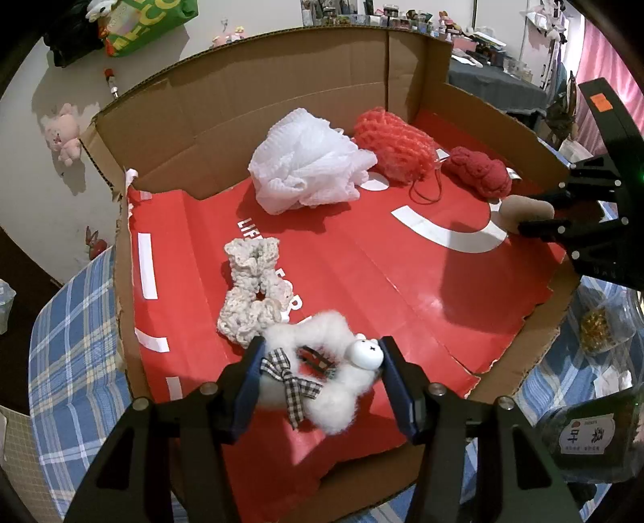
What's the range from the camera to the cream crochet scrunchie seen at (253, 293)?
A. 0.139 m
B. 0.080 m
A
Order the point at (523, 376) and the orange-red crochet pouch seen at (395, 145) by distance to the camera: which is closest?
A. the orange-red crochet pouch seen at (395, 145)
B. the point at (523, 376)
B
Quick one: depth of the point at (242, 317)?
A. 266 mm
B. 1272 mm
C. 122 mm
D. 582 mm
C
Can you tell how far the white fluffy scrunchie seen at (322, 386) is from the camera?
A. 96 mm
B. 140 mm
A
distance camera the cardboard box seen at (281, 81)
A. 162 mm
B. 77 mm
A
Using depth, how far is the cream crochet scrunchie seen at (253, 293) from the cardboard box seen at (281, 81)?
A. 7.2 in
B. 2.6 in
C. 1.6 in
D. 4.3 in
A
